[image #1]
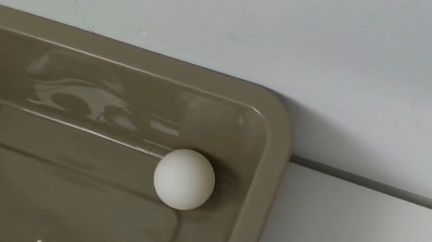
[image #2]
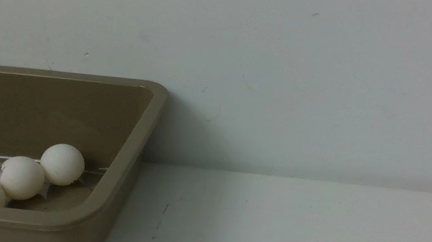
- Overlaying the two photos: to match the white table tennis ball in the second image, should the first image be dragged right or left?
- left
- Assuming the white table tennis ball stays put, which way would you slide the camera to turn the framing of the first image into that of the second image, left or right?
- right
